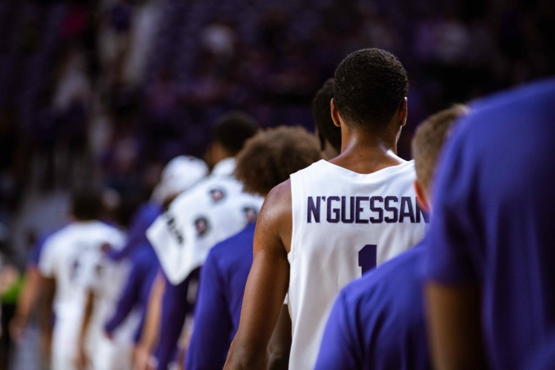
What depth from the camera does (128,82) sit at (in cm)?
2798

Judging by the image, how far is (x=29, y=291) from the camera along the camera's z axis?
13.7m

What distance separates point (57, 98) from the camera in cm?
2669

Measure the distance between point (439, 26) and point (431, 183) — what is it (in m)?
20.6

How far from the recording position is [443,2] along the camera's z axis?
1024 inches

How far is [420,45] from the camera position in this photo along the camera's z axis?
23.7 metres

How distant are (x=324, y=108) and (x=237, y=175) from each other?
0.45 m

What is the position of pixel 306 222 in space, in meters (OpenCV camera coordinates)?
(0.08, 0.10, 4.24)

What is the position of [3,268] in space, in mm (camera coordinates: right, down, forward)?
(-2886, 885, 16031)

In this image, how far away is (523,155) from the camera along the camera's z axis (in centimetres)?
221

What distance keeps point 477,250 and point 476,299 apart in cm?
11

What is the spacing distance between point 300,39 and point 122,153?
411 centimetres

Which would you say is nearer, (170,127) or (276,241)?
(276,241)

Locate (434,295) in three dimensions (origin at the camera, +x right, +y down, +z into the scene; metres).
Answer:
(0.25, 0.18, 2.43)

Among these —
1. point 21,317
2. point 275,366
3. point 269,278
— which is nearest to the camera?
point 269,278

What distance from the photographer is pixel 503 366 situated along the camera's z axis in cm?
237

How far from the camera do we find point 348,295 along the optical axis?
3.33 metres

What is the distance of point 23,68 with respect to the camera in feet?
94.9

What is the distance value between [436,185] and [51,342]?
461 inches

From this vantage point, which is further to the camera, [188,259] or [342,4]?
[342,4]

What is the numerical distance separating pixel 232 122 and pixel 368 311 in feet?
15.2

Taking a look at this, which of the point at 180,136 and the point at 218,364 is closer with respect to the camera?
the point at 218,364

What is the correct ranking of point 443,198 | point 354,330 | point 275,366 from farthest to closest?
point 275,366 > point 354,330 > point 443,198
